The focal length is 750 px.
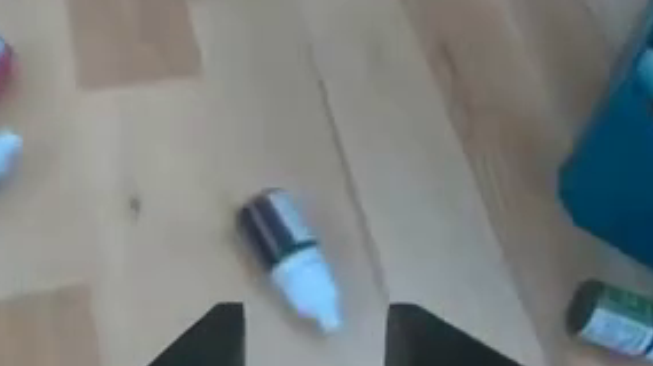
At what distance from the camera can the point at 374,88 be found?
11.38 inches

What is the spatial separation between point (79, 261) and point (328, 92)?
112 mm

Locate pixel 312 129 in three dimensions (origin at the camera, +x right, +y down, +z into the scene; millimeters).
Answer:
(-6, -20, 275)

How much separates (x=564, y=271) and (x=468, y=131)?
0.061 m

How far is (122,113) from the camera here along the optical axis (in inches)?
10.44

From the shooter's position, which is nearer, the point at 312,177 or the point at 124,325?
the point at 124,325

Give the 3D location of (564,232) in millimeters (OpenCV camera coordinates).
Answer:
(83, 18, 273)

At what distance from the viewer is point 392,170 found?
0.273 metres

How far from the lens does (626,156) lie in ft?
0.767

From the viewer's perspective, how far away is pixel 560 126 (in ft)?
0.967

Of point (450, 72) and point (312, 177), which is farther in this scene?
point (450, 72)

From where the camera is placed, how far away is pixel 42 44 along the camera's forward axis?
0.273m

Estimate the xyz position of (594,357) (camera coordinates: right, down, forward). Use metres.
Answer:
(0.087, 0.057, 0.252)

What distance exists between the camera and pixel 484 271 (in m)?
0.260

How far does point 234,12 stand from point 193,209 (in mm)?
88

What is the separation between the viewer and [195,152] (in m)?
0.263

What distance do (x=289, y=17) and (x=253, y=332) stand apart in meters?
0.130

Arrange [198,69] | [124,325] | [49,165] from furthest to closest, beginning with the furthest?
[198,69]
[49,165]
[124,325]

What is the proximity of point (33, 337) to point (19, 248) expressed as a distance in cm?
3.1

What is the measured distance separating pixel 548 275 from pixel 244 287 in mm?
105

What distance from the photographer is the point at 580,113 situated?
0.299 metres

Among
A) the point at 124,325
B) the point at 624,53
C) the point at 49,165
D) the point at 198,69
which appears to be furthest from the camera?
the point at 624,53
